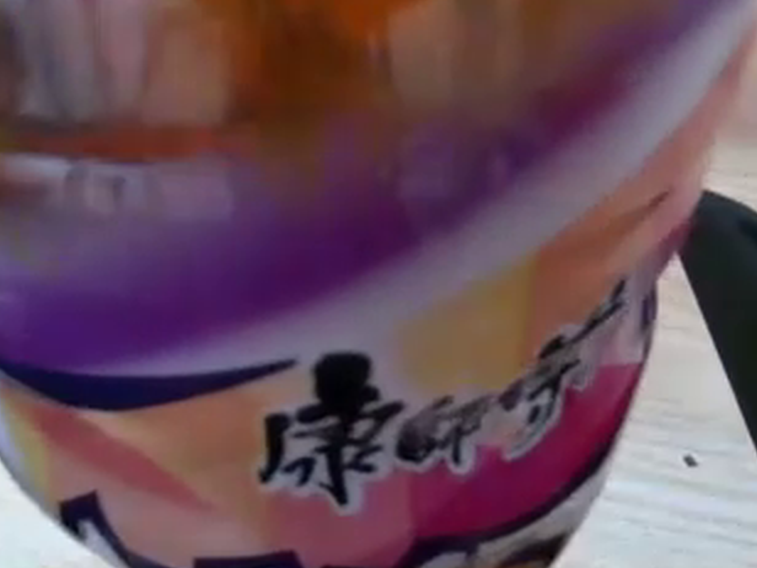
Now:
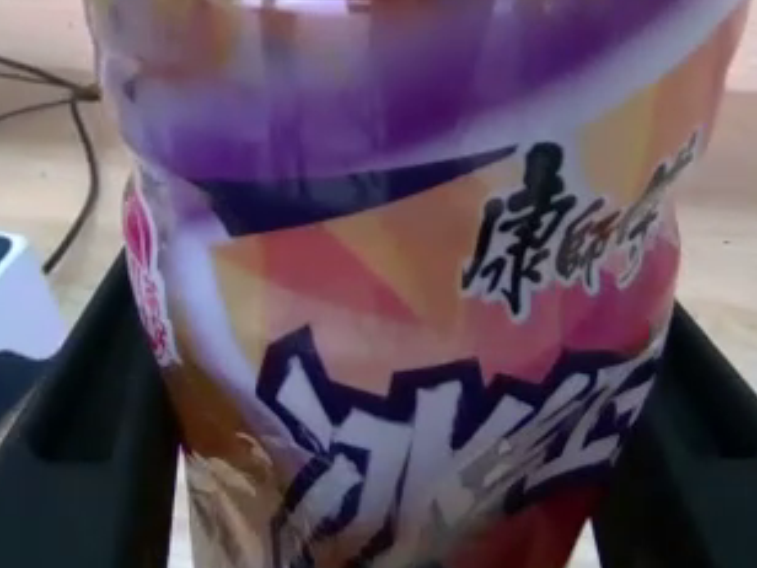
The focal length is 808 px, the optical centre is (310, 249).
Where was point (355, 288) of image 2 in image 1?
moved
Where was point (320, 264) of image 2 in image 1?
moved
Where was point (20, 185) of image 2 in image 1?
out of view
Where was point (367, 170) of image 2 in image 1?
moved
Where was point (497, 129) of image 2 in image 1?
moved
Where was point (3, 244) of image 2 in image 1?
out of view
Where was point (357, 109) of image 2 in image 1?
moved
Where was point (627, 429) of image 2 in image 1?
on the gripper
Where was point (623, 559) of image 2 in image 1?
on the gripper
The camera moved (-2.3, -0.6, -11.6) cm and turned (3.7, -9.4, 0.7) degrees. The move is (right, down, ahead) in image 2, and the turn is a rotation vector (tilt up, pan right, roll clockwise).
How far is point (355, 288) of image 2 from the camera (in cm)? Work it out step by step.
Same point in image 1: it moved, so can't triangulate
Depth ≈ 6.8 cm
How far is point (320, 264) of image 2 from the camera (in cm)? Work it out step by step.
Same point in image 1: it moved, so can't triangulate
Depth ≈ 6.8 cm
